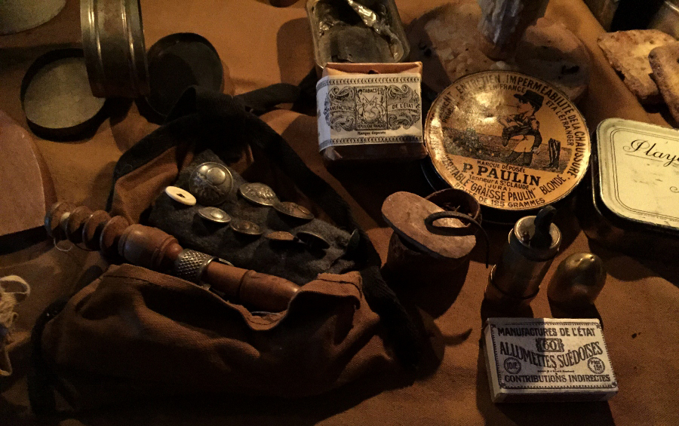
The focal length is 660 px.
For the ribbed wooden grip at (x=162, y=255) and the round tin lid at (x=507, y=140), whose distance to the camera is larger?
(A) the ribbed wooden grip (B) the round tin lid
(B) the round tin lid
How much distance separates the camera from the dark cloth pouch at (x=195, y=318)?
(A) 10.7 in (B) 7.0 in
(A) 10.7 in
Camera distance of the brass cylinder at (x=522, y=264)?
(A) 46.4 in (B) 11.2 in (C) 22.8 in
(B) 11.2 in
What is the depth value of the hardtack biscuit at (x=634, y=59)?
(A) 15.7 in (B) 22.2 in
(A) 15.7 in
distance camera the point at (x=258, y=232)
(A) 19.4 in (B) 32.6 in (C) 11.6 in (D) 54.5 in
(C) 11.6 in
